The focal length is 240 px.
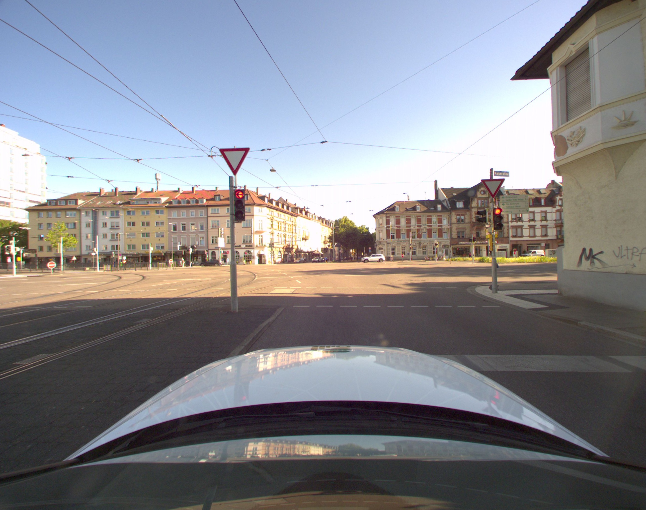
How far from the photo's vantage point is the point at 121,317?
5844 mm

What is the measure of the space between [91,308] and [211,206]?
2235 inches

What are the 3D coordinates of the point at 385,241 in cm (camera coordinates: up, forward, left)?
(289, 5753, -1376)

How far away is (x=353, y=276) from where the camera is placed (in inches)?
624

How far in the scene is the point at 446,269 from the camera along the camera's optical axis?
20270mm

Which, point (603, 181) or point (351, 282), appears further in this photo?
point (351, 282)

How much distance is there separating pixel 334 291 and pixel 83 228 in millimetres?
77492

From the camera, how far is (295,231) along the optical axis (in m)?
76.1

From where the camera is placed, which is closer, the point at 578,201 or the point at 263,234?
the point at 578,201

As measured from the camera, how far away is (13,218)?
246 ft

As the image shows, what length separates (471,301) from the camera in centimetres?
757

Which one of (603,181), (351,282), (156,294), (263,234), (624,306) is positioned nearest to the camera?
(624,306)

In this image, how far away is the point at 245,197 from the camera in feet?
21.0

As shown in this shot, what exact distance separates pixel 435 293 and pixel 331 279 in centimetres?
639

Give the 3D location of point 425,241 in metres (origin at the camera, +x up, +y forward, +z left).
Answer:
(2.81, 57.25, -23.14)

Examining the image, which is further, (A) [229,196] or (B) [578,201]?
(B) [578,201]

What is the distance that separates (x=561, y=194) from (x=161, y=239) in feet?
228

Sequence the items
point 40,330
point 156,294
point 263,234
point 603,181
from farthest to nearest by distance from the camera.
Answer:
point 263,234, point 156,294, point 603,181, point 40,330

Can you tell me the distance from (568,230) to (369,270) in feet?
46.4

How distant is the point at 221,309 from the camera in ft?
21.2

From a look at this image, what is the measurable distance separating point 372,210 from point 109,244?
67.6m

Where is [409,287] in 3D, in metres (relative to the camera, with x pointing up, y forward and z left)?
(-1.49, 10.76, -3.65)

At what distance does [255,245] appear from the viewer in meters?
57.9
